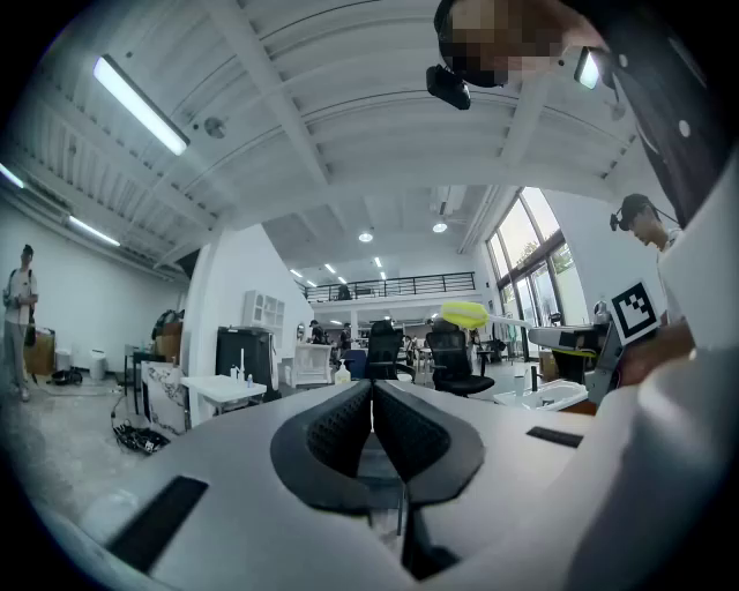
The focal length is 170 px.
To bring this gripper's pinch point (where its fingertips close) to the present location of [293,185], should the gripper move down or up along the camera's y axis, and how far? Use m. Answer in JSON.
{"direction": "up", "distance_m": 1.281}

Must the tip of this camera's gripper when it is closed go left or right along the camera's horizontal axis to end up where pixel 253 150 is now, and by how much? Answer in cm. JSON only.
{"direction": "left", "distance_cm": 115.9}

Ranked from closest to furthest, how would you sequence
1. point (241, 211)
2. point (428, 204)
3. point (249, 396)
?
point (249, 396) < point (241, 211) < point (428, 204)

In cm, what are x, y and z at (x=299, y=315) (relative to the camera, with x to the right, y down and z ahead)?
(-208.8, 59.6, 484.5)

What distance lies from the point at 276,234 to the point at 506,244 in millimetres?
8697

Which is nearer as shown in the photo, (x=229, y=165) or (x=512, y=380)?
(x=229, y=165)

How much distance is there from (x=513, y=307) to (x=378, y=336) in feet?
17.00

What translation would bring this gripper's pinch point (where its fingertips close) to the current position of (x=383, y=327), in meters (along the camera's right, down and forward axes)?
(0.136, 0.318, 1.886)

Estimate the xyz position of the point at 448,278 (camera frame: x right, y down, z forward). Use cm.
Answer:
(304.2, -65.4, 654.8)

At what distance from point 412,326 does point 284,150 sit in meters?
6.43

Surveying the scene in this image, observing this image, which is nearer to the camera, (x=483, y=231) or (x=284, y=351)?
(x=284, y=351)

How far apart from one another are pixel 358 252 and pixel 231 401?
630.7 centimetres

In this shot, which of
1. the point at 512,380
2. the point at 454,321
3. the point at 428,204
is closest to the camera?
the point at 454,321

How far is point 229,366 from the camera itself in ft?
5.29

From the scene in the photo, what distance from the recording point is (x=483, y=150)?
1.29 metres

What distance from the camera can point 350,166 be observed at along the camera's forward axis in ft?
5.16

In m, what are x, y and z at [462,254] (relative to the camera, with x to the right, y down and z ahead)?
(3.778, -1.699, 6.688)

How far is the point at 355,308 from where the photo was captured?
6499mm

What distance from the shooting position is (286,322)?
164.12 inches

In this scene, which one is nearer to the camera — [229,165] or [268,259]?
[229,165]

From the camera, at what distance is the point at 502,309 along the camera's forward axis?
530.1 cm

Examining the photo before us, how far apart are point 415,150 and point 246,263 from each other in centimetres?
347.0

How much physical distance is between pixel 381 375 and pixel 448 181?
83.41 inches

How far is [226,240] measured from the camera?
1869 millimetres

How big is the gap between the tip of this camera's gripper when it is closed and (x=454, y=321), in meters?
0.26

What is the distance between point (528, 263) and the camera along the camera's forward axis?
3688 mm

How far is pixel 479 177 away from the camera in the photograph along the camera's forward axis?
1.39 metres
